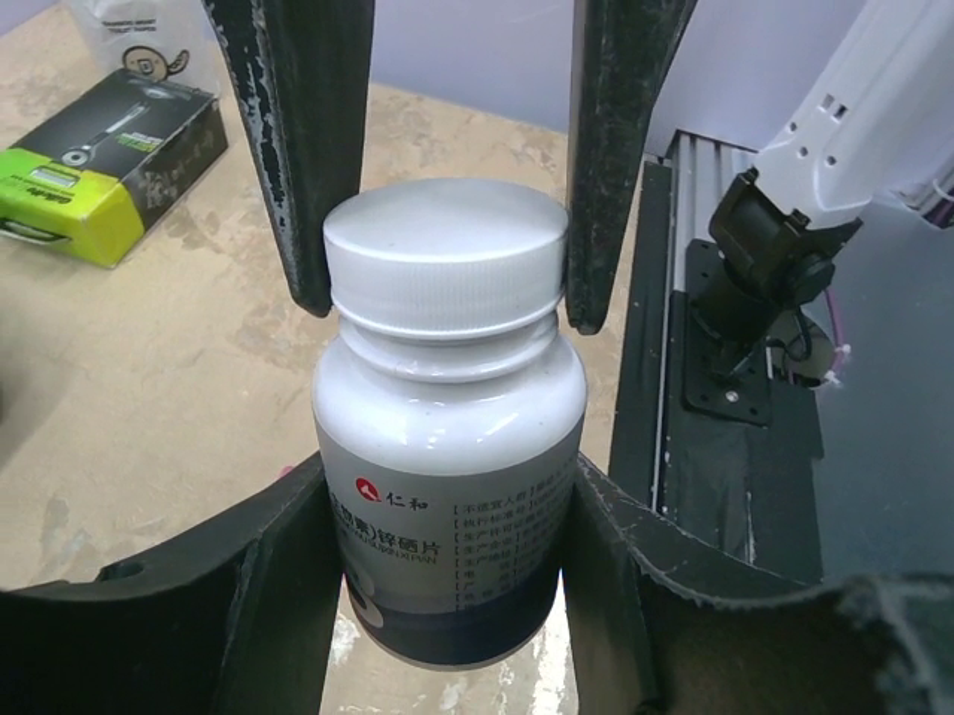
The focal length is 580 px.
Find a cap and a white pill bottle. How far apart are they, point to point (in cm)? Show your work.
Cap: at (436, 259), depth ≈ 7.7 cm
White pill bottle: at (449, 395), depth ≈ 8.9 cm
Offset in the image plane ≈ 1.9 cm
Depth offset = 8.9 - 7.7 = 1.2 cm
Total distance = sqrt(offset in the image plane^2 + depth offset^2) = sqrt(1.9^2 + 1.2^2) = 2.2 cm
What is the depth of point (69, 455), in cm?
36.9
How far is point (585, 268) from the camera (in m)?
0.087
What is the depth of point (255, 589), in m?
0.083
